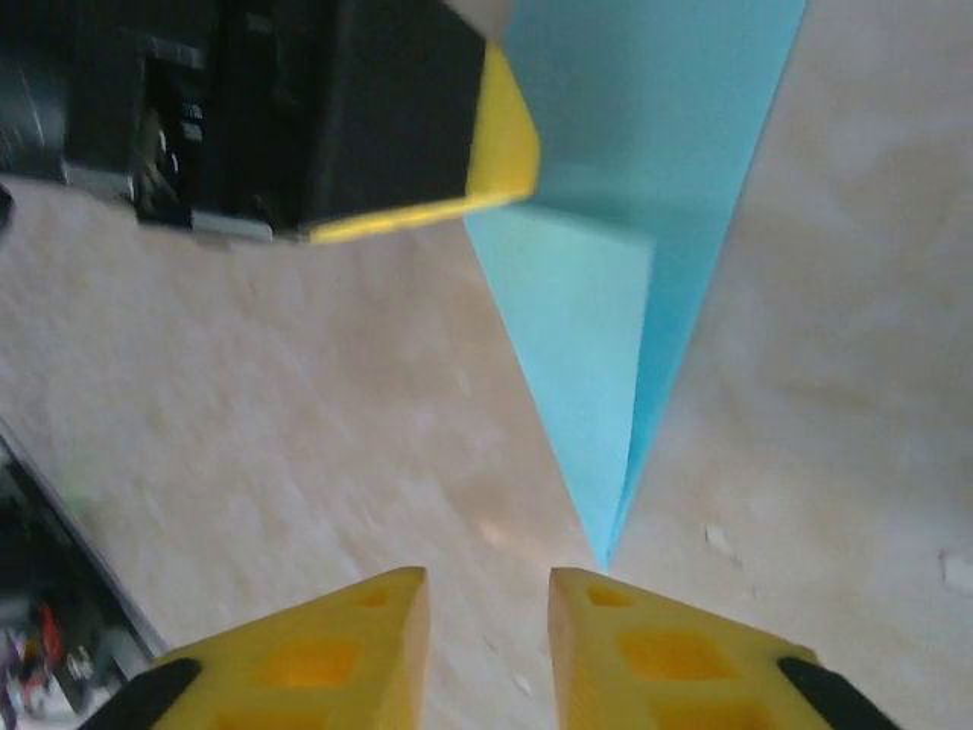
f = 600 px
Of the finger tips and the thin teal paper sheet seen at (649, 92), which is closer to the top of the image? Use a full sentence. The thin teal paper sheet seen at (649, 92) is nearer the top of the image than the finger tips.
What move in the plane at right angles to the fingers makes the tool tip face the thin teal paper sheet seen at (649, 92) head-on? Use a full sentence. To point right at the thin teal paper sheet seen at (649, 92), I need to shift 4.9cm right and 7.0cm up.
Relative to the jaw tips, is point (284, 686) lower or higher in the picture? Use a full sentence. In the picture, point (284, 686) appears lower than the jaw tips.
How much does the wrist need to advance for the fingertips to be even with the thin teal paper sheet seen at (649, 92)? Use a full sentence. The gripper's remaining advance to be level with the thin teal paper sheet seen at (649, 92) is 12.7cm.
